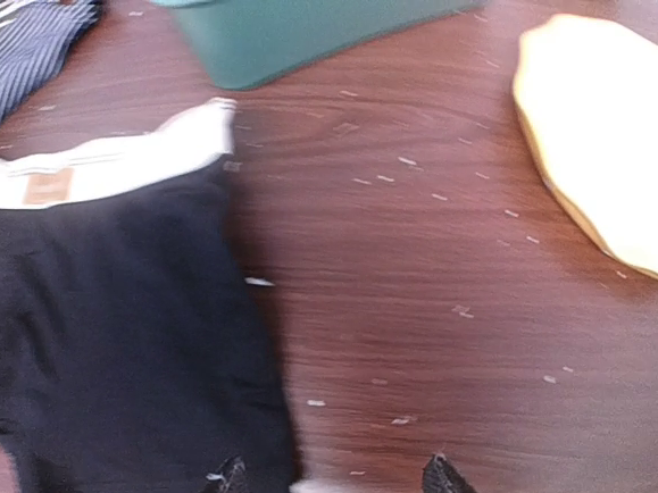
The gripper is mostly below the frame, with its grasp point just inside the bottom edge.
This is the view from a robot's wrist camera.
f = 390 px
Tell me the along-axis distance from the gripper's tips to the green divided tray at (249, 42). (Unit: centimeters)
14.6 centimeters

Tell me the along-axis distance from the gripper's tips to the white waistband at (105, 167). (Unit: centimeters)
15.5 centimeters

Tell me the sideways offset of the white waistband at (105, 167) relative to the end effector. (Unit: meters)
0.142 meters to the left

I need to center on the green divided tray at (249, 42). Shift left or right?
Left

